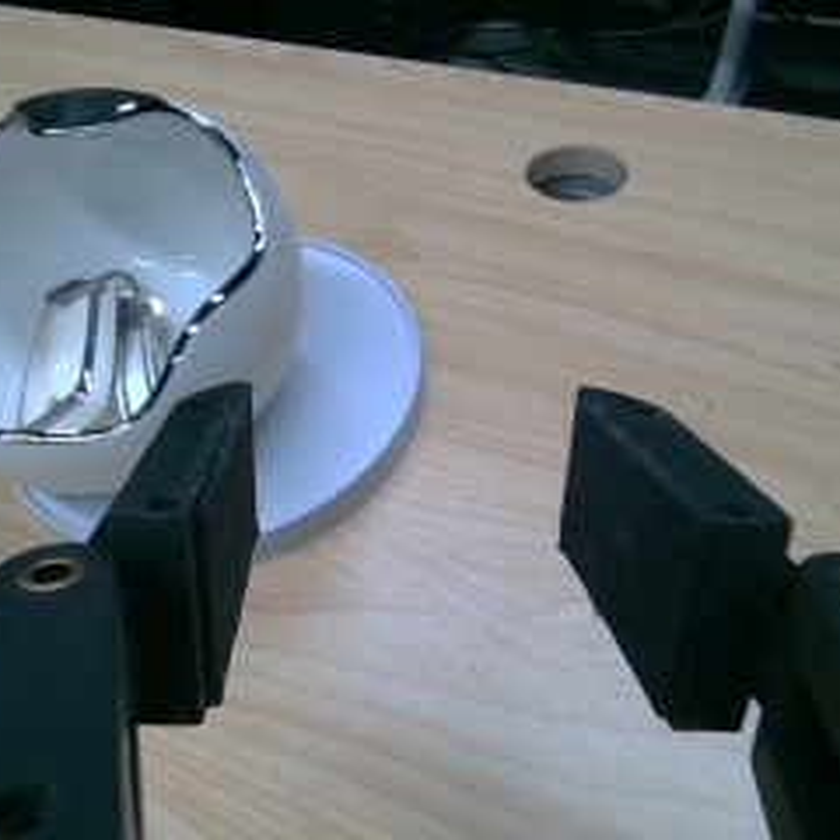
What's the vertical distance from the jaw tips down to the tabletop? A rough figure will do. 134mm
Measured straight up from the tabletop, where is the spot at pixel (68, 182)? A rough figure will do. 78mm
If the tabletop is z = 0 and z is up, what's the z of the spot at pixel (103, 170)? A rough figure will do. 82mm
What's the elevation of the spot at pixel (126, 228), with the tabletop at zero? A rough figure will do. 56mm
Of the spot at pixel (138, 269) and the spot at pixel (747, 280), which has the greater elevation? the spot at pixel (138, 269)
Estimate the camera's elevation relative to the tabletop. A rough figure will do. 225mm
